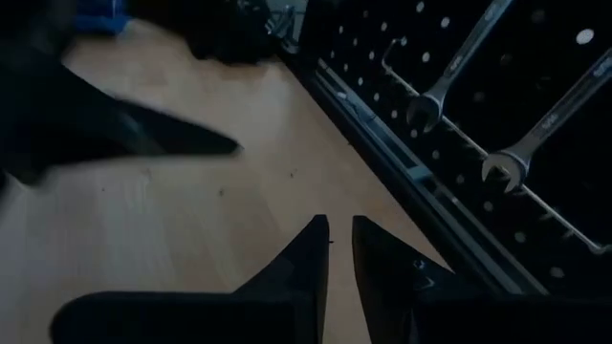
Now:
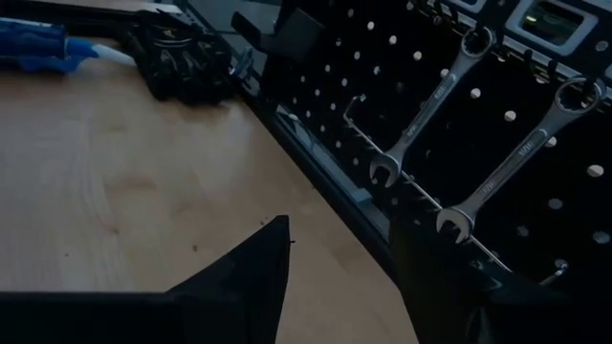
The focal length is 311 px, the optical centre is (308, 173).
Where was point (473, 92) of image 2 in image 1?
[535, 16]
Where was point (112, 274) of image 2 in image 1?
[142, 210]
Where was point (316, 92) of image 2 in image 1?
[354, 41]
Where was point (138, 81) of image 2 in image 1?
[180, 43]
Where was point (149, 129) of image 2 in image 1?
[187, 84]
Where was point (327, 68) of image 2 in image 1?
[365, 13]
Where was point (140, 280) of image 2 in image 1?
[167, 217]
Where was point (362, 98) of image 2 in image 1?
[403, 42]
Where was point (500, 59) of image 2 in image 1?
out of view
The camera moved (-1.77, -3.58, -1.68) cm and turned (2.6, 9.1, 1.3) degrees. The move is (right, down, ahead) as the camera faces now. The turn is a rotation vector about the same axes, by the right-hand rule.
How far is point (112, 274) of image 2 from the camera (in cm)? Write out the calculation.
Same point in image 1: (142, 210)
Lens distortion: small
Corrected for the turn = (142, 210) rotated by (-2.6, -9.1, -1.3) degrees = (72, 234)
Disparity in x = 72 - 112 = -40 px
Pixels from centre = 72 - 308 = -236 px
Depth = (focal length · move right - pixels from centre · move ahead) / disparity = (311 · (-1.77) - (-236) · (-1.68)) / (-40) = (-550.47 - 396.48) / (-40) = -946.95 / (-40) = 23.7 cm
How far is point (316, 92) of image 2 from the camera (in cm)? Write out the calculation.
Same point in image 1: (354, 41)
Lens distortion: small
Corrected for the turn = (354, 41) rotated by (-2.6, -9.1, -1.3) degrees = (301, 58)
Disparity in y = 58 - 92 = -34 px
Pixels from centre = 58 - 173 = -115 px
Depth = (focal length · move down - pixels from centre · move ahead) / disparity = (311 · (-3.58) - (-115) · (-1.68)) / (-34) = (-1113.38 - 193.2) / (-34) = -1306.58 / (-34) = 38.4 cm
